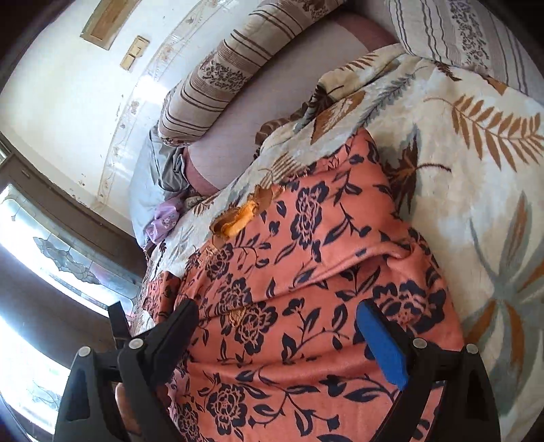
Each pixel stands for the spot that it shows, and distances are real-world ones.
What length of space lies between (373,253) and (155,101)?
39.28 inches

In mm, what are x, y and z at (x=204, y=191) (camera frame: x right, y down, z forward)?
(-248, -166, 685)

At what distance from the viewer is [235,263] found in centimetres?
32.2

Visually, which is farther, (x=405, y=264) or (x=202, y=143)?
(x=202, y=143)

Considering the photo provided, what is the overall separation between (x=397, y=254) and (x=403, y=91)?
302mm

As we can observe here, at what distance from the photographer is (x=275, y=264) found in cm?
25.1

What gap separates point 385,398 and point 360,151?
0.236 meters

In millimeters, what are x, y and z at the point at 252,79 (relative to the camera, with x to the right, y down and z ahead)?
(-62, -421, 430)

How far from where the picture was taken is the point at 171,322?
0.273 feet

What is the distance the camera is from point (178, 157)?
63.6 cm

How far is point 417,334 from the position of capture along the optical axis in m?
0.096

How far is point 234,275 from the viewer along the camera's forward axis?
0.308m

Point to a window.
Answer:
(40, 258)

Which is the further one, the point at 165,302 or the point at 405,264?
the point at 165,302

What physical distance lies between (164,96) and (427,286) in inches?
39.92

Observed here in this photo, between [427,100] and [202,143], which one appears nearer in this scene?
[427,100]

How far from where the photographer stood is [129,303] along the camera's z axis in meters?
1.044

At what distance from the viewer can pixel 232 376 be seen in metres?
0.180
